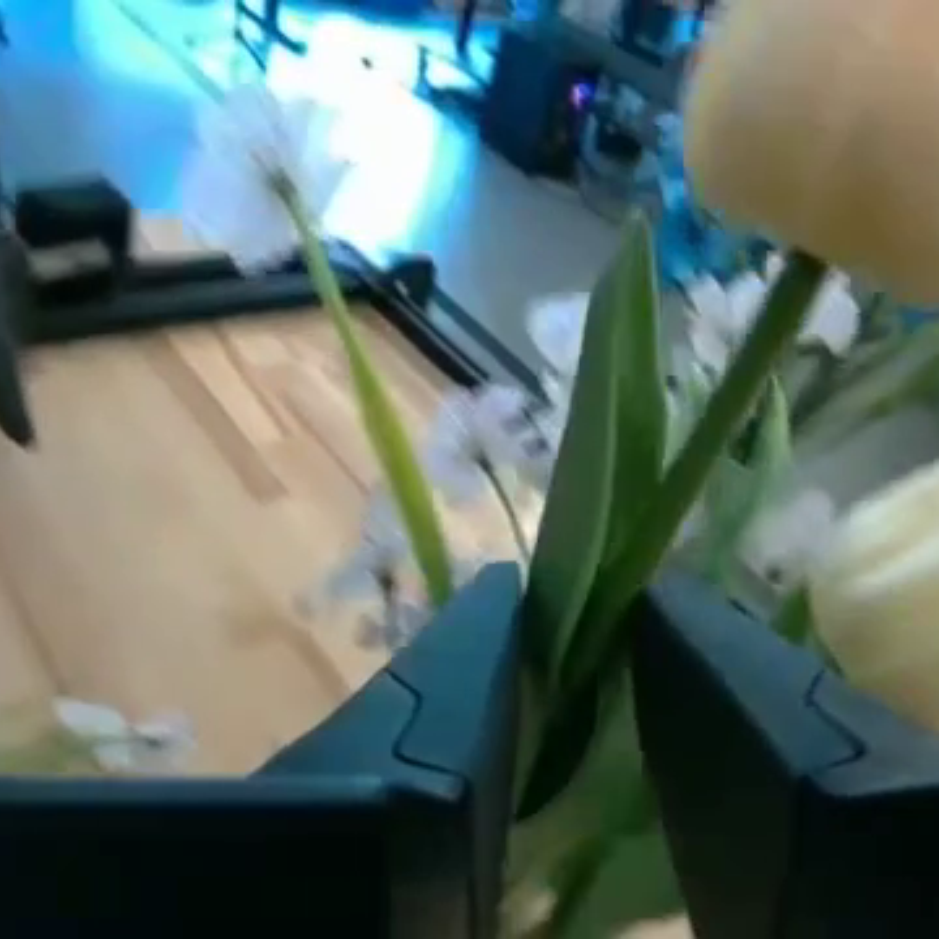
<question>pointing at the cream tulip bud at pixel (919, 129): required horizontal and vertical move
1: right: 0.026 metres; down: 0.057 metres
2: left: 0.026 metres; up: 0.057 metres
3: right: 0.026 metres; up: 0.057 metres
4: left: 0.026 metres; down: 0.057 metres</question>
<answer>3: right: 0.026 metres; up: 0.057 metres</answer>
